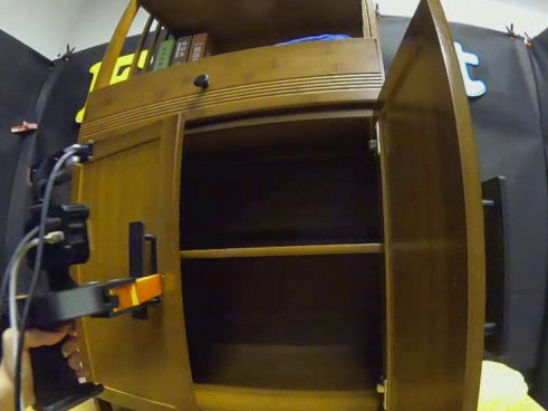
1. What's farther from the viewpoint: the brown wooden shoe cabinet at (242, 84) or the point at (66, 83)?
The point at (66, 83).
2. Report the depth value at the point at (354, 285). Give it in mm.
789 millimeters.
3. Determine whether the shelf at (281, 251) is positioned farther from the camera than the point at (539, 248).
No.
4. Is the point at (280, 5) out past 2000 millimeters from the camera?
No.
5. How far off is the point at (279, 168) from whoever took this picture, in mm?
831 millimeters.
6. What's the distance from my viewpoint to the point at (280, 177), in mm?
826 millimeters.
